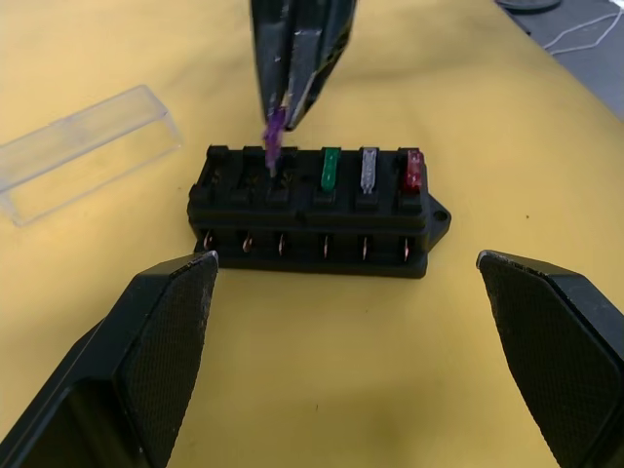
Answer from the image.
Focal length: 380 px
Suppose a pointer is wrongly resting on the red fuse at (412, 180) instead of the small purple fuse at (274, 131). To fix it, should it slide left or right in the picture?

left

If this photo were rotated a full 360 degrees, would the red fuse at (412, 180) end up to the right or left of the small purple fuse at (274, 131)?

right

